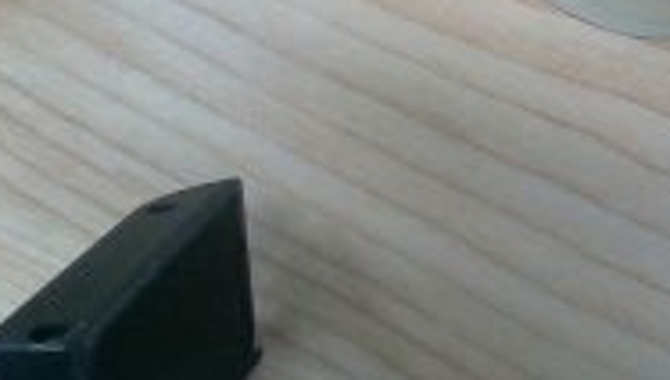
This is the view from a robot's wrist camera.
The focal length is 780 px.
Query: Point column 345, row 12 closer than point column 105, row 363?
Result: no
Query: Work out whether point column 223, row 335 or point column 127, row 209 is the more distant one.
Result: point column 127, row 209
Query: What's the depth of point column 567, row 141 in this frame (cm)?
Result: 11.3
